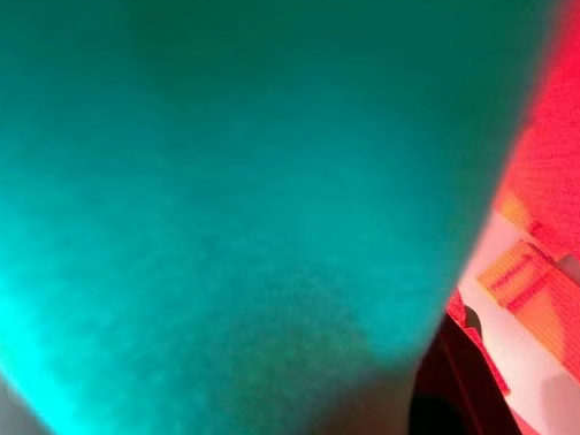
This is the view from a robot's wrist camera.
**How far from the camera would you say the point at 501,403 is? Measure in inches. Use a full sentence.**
The distance between the lens and the point at 501,403 is 2.5 in.

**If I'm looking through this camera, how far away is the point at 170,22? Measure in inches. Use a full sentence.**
The point at 170,22 has a depth from the camera of 2.2 in.

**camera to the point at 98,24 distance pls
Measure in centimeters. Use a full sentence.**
The point at 98,24 has a depth from the camera of 5.1 cm.

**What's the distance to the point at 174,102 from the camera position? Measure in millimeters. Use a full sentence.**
From the lens, the point at 174,102 is about 55 mm away.

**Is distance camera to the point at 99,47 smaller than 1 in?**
no

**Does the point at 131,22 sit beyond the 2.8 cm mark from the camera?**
yes

